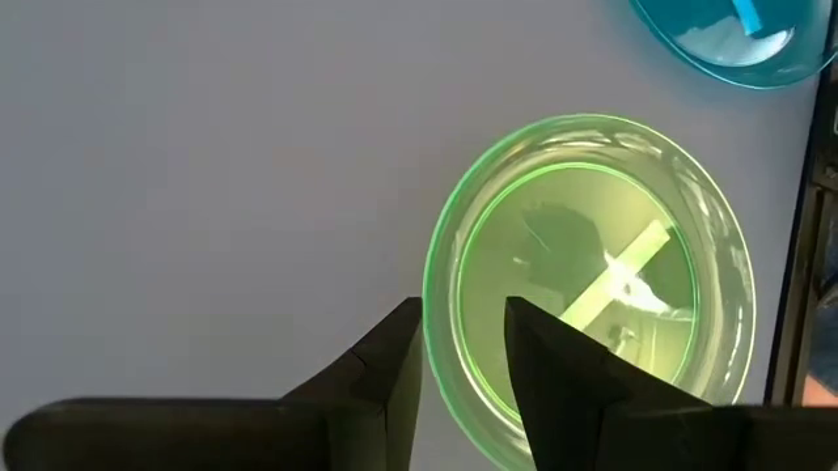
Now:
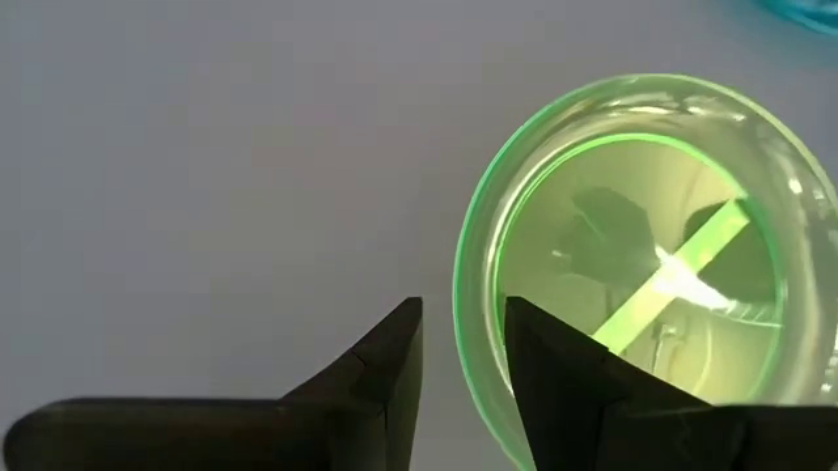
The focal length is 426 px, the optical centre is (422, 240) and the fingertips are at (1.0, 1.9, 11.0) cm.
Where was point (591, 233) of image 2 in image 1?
[541, 246]
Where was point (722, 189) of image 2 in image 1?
[650, 208]
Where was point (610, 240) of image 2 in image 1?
[558, 251]
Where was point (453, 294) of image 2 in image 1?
[423, 297]
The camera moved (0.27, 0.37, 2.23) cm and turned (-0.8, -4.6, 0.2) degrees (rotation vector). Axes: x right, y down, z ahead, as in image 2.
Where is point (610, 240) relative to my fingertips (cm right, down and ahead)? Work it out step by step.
Match in image 1: (558, 251)
Lens distortion: small, but the shift is too small to rely on once the turn is undone
Depth by eye ≈ 16.9 cm
Right of the camera = (x - centre x) * depth / focal length = (610 - 422) * 16.9 / 426 = 7.5 cm
Down from the camera = (y - centre y) * depth / focal length = (240 - 240) * 16.9 / 426 = 0.0 cm
Offset = (right, down, depth) - fingertips = (7.5, 0.0, 16.9) - (1.0, 1.9, 11.0) = (6.5, -1.9, 5.9) cm
Between the fingers? no
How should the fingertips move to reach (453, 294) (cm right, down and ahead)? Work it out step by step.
Match in image 1: (423, 297)
Lens distortion: small
Without the rotation = (423, 297) rotated by (0.8, 4.6, -0.2) degrees = (457, 291)
Shift in x = 457 - 453 = 4 px, too small to triangulate
Depth by eye ≈ 15.4 cm
Right of the camera = (x - centre x) * depth / focal length = (453 - 422) * 15.4 / 426 = 1.1 cm
Down from the camera = (y - centre y) * depth / focal length = (294 - 240) * 15.4 / 426 = 2.0 cm
Offset = (right, down, depth) - fingertips = (1.1, 2.0, 15.4) - (1.0, 1.9, 11.0) = (0.1, 0.1, 4.4) cm
Between the fingers? no
